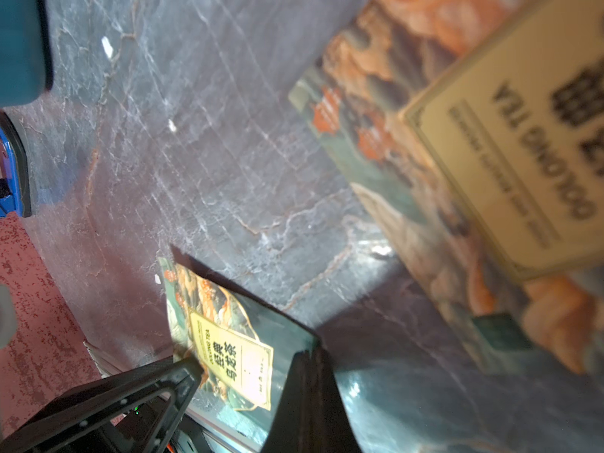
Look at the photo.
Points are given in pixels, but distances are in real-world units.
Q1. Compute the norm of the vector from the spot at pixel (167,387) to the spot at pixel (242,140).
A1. ~13.2 centimetres

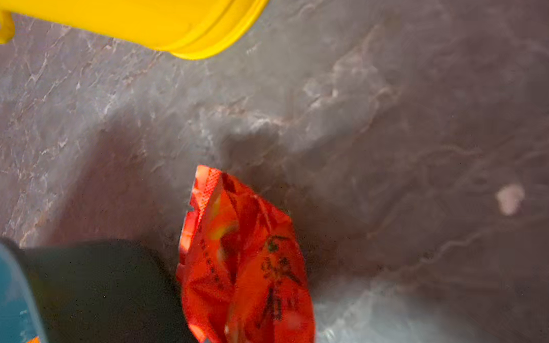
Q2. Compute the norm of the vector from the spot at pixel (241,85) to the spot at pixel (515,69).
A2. ~9.0 centimetres

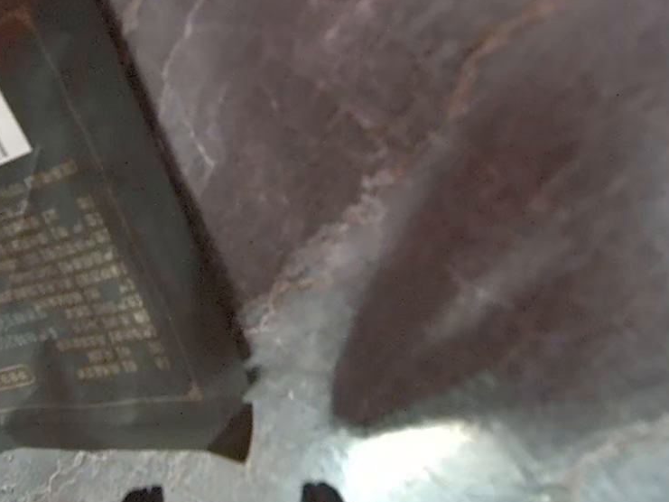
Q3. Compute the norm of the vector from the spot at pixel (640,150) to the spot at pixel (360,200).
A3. ~3.3 centimetres

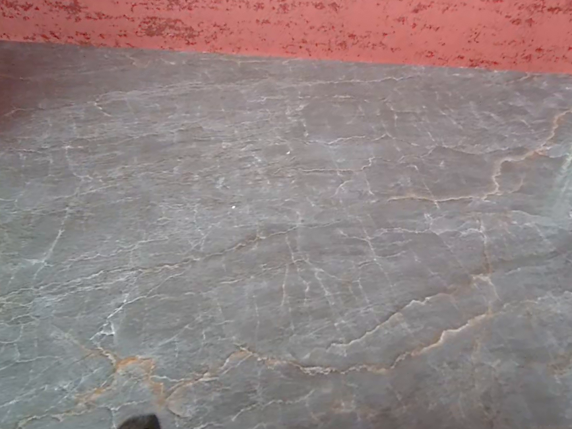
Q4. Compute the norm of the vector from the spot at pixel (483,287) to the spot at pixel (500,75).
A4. ~26.0 centimetres

